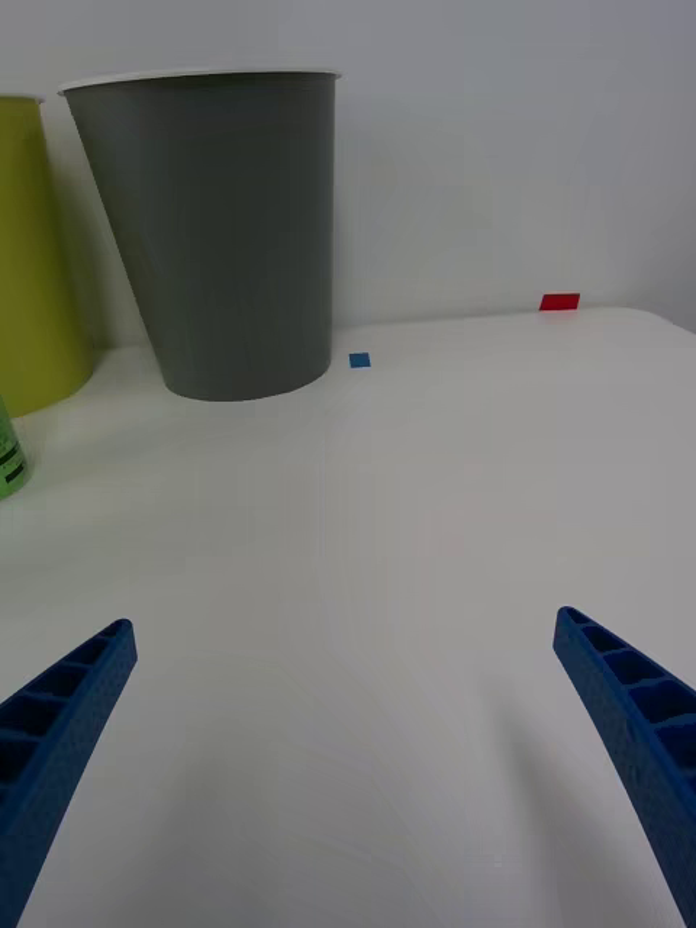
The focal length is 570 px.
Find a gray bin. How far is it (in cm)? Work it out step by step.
Position in the image: (224, 221)
Edges: (199, 74), (206, 399)
Apparent size = √((206 − 199)² + (399 − 74)²) = 325 px
Real size ≈ 22.9 cm
Depth = focal length × real size / apparent size = 570 × 22.9 / 325 = 40.2 cm
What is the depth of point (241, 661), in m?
0.244
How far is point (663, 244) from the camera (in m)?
0.619
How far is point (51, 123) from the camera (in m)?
0.501
